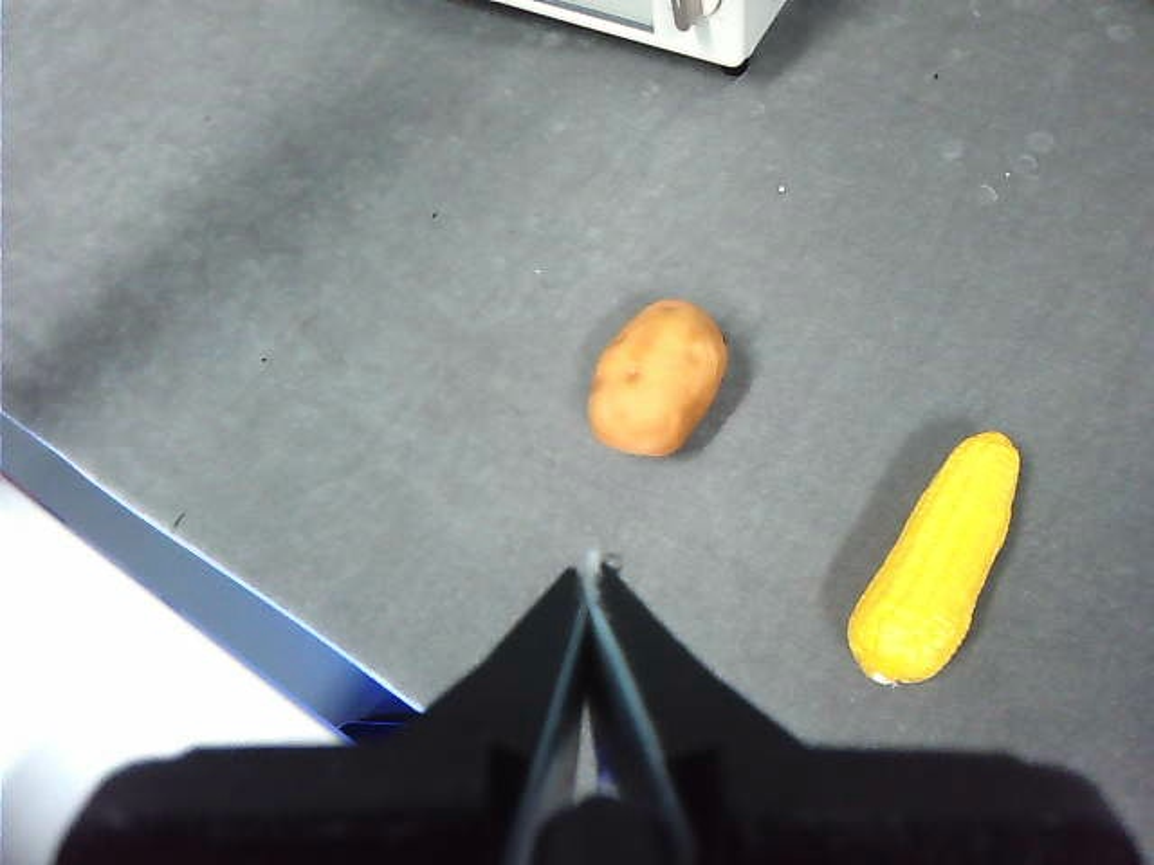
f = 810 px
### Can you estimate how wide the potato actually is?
2.4 in

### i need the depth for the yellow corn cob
13.8 in

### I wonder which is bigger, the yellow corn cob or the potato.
the yellow corn cob

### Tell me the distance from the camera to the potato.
16.0 in

